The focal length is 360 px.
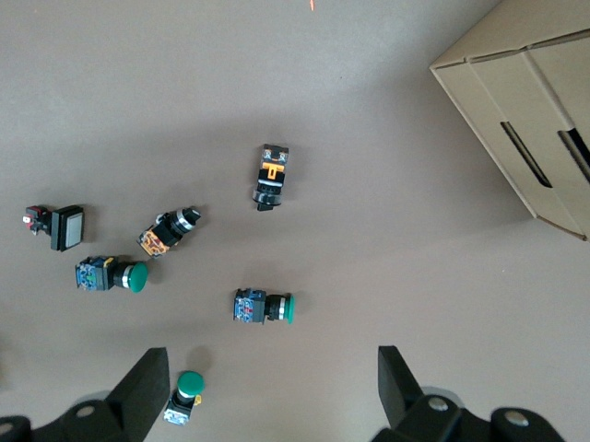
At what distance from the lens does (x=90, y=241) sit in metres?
0.453

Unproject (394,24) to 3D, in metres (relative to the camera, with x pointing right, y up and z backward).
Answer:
(0.104, 0.213, -0.380)

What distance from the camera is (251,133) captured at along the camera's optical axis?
0.414 m

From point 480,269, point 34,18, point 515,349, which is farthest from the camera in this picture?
point 515,349

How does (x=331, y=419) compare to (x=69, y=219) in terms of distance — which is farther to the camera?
(x=331, y=419)

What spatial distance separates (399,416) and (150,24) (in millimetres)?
421

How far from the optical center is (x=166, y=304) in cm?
48.5

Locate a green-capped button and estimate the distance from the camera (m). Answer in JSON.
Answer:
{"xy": [187, 391], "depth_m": 0.495}

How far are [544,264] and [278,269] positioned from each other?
360 millimetres

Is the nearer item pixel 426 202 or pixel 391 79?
pixel 391 79

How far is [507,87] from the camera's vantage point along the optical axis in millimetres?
288

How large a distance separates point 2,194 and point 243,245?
29.9 cm

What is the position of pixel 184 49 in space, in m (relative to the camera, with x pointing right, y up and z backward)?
(-0.122, 0.188, -0.383)

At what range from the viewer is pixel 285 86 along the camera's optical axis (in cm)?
39.8

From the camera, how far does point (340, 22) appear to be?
14.89 inches

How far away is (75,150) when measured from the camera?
1.363ft

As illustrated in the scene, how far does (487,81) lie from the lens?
310 mm

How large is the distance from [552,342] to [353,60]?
494mm
